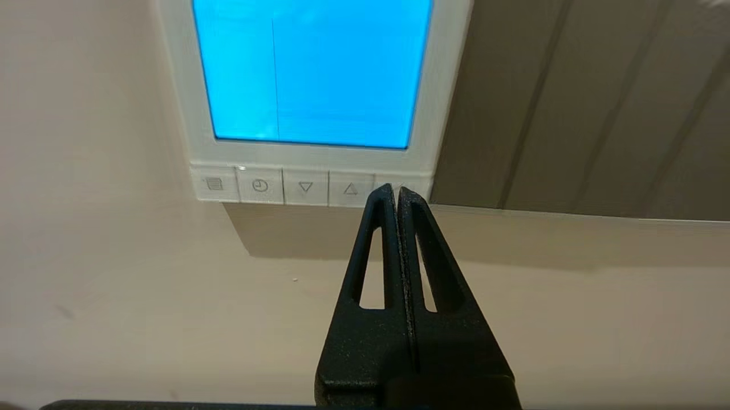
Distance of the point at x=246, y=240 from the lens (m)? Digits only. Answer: 0.170
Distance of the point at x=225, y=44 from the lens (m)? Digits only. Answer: 0.106
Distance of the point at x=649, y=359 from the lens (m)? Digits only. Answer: 0.241
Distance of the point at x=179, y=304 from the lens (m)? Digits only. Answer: 0.196
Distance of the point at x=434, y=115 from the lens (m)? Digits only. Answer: 0.120
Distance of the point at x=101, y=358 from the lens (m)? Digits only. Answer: 0.223
